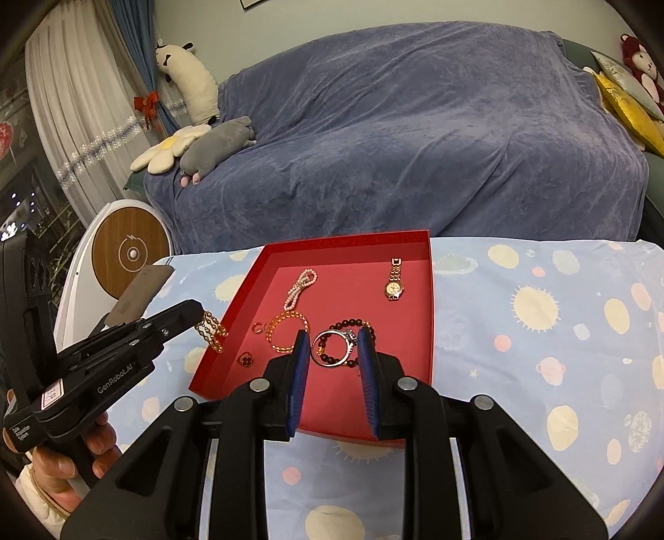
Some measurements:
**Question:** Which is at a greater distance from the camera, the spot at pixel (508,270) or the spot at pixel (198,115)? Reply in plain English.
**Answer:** In terms of distance to the camera, between the spot at pixel (508,270) and the spot at pixel (198,115) the larger belongs to the spot at pixel (198,115).

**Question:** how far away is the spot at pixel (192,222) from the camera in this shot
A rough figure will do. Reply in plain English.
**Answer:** The camera sees the spot at pixel (192,222) at a depth of 42in.

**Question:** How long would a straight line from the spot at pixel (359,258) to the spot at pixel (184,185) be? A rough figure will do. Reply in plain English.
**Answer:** The Euclidean distance from the spot at pixel (359,258) to the spot at pixel (184,185) measures 44in.

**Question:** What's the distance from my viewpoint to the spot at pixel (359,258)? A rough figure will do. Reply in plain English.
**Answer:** The spot at pixel (359,258) appears at a camera distance of 14in.

